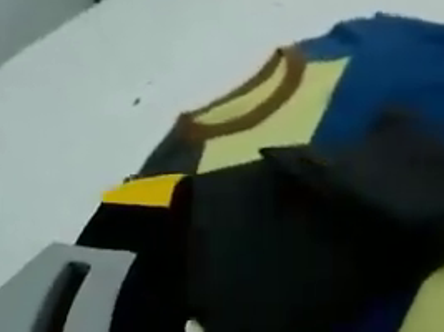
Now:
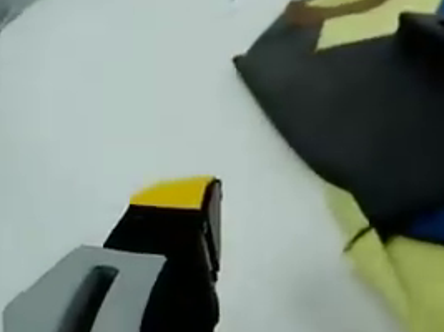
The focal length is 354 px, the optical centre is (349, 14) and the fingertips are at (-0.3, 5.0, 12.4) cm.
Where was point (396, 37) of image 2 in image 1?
[266, 165]
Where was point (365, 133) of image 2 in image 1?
[226, 269]
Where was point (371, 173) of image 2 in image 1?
[226, 311]
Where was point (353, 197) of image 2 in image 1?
out of view
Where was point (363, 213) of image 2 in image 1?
out of view
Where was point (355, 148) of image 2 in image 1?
[215, 284]
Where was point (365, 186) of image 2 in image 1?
[219, 322]
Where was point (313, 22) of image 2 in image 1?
[198, 140]
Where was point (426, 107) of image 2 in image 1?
[286, 246]
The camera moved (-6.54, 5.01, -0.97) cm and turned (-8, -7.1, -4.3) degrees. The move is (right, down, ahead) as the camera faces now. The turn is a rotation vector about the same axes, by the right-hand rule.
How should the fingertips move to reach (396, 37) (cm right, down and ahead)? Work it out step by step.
Match in image 1: (266, 165)
Lens distortion: too large to triangulate
Estimated depth: about 24.2 cm
Right of the camera = (x - centre x) * depth / focal length = (396 - 349) * 24.2 / 354 = 3.2 cm
Down from the camera = (y - centre y) * depth / focal length = (37 - 14) * 24.2 / 354 = 1.6 cm
Offset = (right, down, depth) - fingertips = (3.2, 1.6, 24.2) - (-0.3, 5.0, 12.4) = (3.5, -3.4, 11.8) cm
Between the fingers? no
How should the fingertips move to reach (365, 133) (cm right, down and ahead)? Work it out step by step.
Match in image 1: (226, 269)
Lens distortion: too large to triangulate
Estimated depth: about 18.2 cm
Right of the camera: about 0.8 cm
Down from the camera: about 6.4 cm
Offset = (right, down, depth) - fingertips = (0.8, 6.4, 18.2) - (-0.3, 5.0, 12.4) = (1.1, 1.4, 5.8) cm
Between the fingers? no
